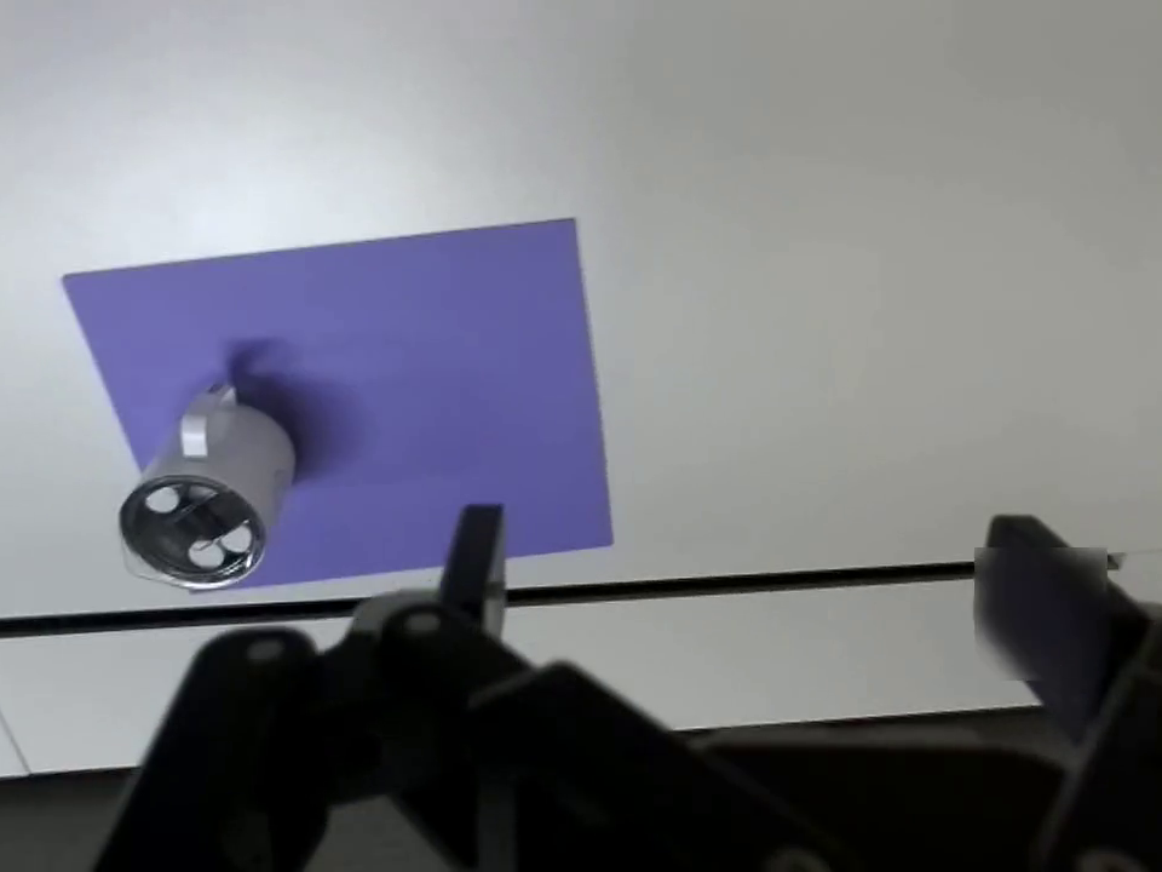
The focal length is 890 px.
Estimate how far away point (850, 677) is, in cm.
77.0
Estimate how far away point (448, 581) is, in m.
0.13
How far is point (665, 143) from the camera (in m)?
0.53
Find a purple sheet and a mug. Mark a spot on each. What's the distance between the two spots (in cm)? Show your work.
Purple sheet: pixel (407, 346), depth ~ 58.8 cm
Mug: pixel (202, 504), depth ~ 53.0 cm
Offset in the image plane ~ 14.9 cm
Depth offset = 58.8 - 53.0 = 5.8 cm
Distance = sqrt(offset in the image plane**2 + depth offset**2) = sqrt(14.9**2 + 5.8**2) = 16.0 cm
